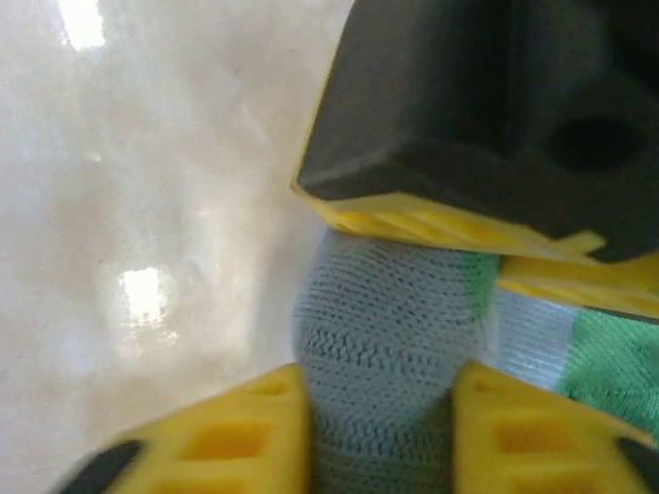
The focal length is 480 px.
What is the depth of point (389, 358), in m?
0.070
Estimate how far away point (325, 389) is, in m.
0.070
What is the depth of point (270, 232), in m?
0.103
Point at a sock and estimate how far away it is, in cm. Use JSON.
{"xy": [388, 313], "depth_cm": 7.2}
